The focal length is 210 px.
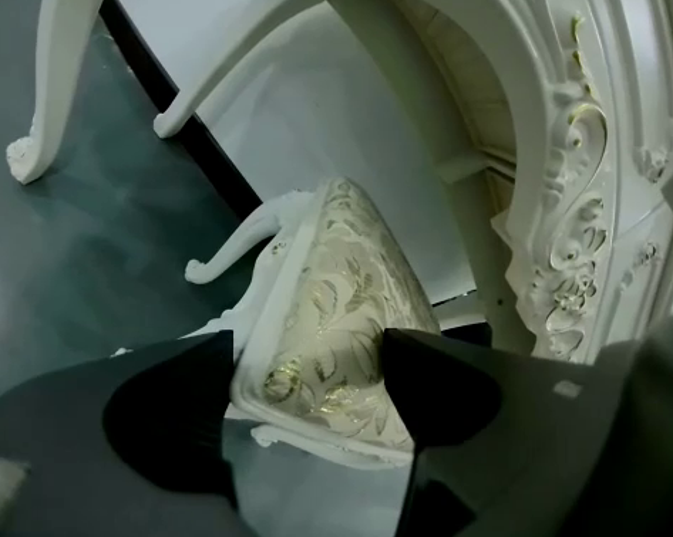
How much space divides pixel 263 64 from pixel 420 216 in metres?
0.54

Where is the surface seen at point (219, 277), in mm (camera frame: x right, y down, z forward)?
(-291, 30, 495)

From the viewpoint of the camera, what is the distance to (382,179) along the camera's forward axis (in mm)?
491

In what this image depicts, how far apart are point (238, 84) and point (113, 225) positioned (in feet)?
1.41

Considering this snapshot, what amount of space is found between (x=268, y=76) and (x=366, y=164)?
1.029ft

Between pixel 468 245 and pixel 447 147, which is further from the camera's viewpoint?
pixel 468 245

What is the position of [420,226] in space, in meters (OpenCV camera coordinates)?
(0.226, -0.108, 0.557)

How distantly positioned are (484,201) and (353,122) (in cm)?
32.5

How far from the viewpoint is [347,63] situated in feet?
1.07

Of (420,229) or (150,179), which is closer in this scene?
(150,179)

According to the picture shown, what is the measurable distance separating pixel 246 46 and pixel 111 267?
51.8cm

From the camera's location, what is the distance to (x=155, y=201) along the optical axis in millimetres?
376

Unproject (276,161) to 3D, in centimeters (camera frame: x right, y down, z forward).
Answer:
(-14.9, -27.2, 48.6)

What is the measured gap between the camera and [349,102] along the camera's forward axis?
1.260ft

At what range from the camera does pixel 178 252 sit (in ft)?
1.35

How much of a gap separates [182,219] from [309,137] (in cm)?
37.2

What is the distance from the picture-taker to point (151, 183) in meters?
0.37

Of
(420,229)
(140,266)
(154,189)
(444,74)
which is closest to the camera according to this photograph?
(444,74)

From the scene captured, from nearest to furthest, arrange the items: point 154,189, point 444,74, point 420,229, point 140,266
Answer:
point 444,74 → point 140,266 → point 154,189 → point 420,229

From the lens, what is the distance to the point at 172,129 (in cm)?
38.9

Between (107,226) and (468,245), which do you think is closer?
(107,226)

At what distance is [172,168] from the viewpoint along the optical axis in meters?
0.42

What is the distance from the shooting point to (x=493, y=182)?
348mm
